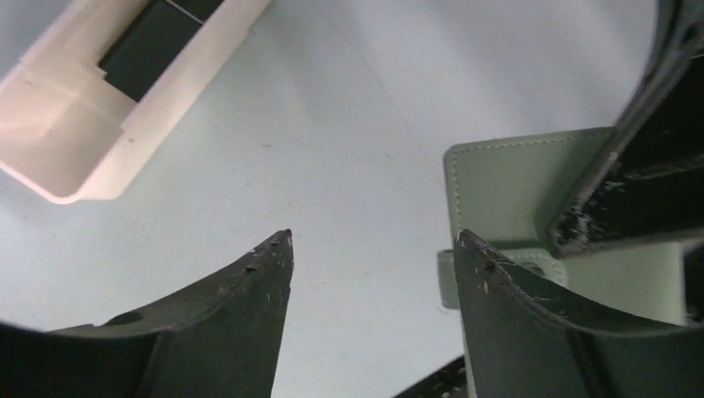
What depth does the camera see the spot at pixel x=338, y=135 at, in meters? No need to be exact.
0.38 m.

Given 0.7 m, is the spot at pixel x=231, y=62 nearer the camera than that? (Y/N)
Y.

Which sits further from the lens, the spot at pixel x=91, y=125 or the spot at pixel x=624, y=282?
The spot at pixel x=91, y=125.

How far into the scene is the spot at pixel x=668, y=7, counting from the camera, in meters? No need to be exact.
0.14 m.

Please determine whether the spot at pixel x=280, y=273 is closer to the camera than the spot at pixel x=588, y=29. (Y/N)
Y.

